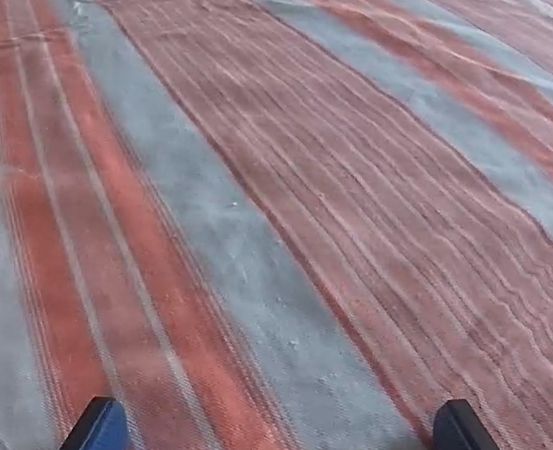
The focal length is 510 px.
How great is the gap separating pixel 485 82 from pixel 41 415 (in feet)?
0.766

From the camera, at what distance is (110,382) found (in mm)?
125

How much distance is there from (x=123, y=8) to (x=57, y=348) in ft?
0.803

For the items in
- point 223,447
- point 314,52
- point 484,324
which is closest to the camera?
point 223,447

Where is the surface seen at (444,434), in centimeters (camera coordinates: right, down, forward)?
(3.8, 4.6, 10.3)

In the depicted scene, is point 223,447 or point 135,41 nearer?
point 223,447

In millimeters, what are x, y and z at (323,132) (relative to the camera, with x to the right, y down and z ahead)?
(18, -37, 198)

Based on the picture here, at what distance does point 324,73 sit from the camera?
0.763 ft

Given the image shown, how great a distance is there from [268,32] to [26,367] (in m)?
0.209

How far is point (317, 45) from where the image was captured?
0.253m

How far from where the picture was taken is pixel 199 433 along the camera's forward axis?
0.115 m

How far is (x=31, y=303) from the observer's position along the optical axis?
143mm

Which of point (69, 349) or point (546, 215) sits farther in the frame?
point (546, 215)

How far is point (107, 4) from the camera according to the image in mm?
308

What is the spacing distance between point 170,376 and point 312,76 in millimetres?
155

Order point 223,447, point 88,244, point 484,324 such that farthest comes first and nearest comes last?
1. point 88,244
2. point 484,324
3. point 223,447

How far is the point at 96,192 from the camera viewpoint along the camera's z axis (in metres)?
0.176

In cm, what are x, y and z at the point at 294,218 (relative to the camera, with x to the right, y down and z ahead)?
(0.6, -0.2, 16.5)

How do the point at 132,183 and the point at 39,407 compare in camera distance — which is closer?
the point at 39,407

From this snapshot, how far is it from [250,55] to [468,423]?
0.203 m

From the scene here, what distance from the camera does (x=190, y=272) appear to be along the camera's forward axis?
151 mm

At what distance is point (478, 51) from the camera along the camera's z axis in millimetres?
254

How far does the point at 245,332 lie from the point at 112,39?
206 millimetres
